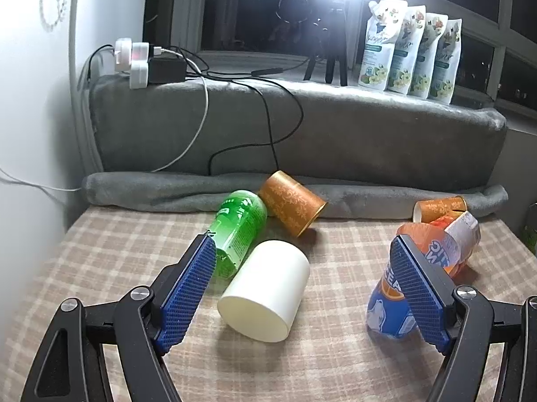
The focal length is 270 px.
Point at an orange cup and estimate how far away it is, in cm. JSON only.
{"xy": [292, 203], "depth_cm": 36.6}
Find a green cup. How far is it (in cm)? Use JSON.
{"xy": [241, 217], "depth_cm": 33.9}
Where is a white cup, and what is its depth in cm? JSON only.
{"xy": [260, 301], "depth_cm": 21.2}
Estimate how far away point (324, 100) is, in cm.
42.2
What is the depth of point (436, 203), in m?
0.419
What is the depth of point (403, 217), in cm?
46.2
